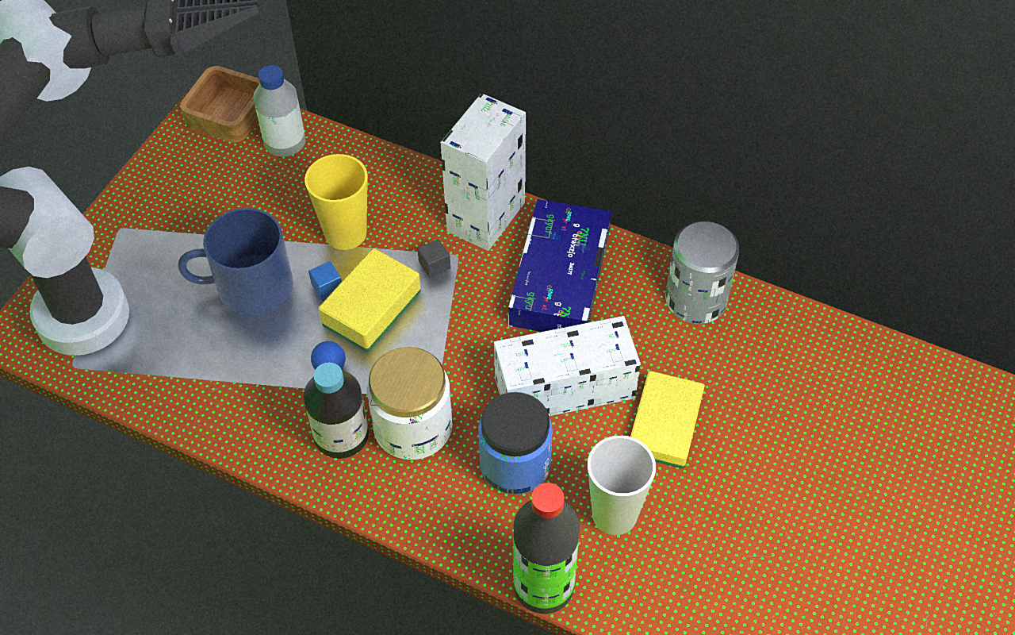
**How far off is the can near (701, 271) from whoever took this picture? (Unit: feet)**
4.8 feet

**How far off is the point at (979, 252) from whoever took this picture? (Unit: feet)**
5.6 feet

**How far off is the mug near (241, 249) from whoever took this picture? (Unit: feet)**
5.3 feet

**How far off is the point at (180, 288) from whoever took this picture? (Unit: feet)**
5.2 feet

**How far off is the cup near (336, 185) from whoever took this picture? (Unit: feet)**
5.3 feet

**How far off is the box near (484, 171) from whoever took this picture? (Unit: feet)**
4.9 feet

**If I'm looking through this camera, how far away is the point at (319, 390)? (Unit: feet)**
4.5 feet

